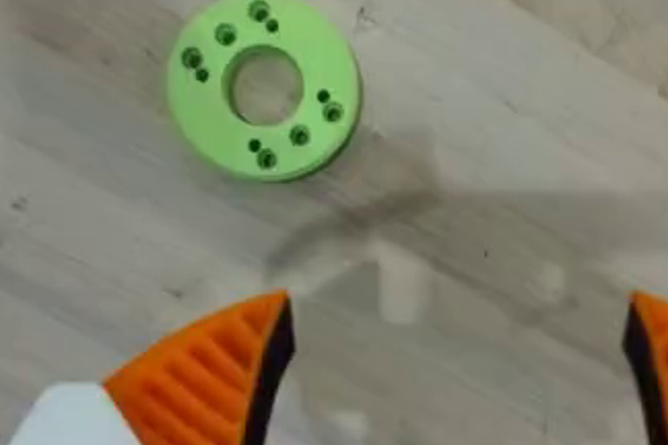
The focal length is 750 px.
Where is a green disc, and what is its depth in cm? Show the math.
Pixel: (254, 21)
Endpoints: (168, 87), (359, 87)
Span in the image = 359 - 168 = 191 px
Physical span ~ 8.8 cm
Distance from the camera = focal length * physical span / span in the image = 750 * 8.8 / 191 = 34.6 cm
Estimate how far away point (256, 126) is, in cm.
36.6
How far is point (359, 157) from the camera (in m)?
0.376
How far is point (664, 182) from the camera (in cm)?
39.0
